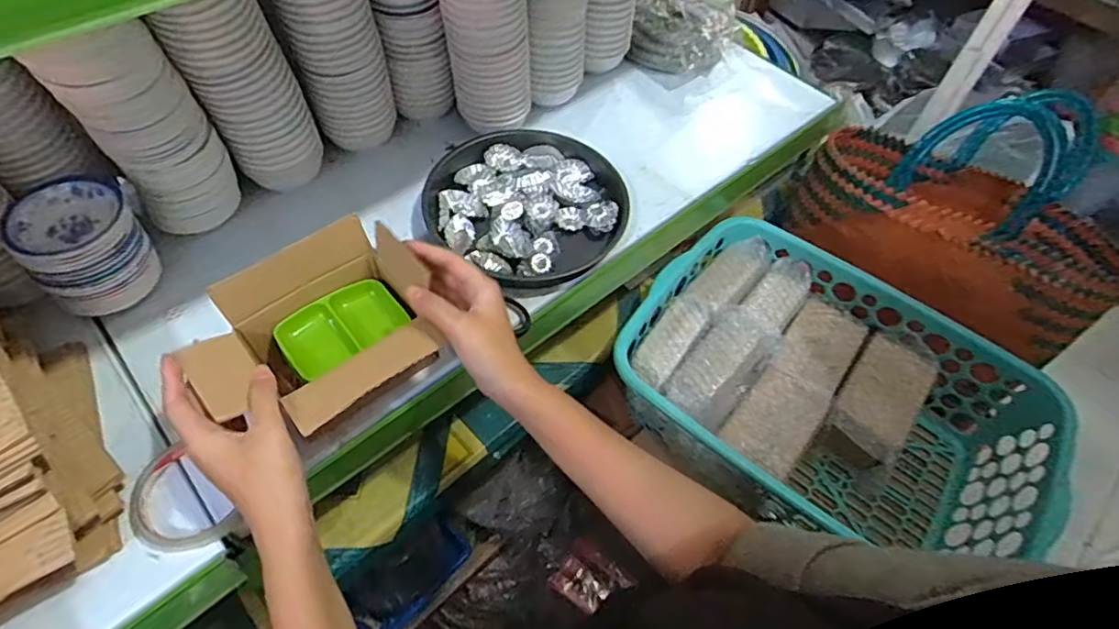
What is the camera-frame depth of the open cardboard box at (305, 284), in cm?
46.7
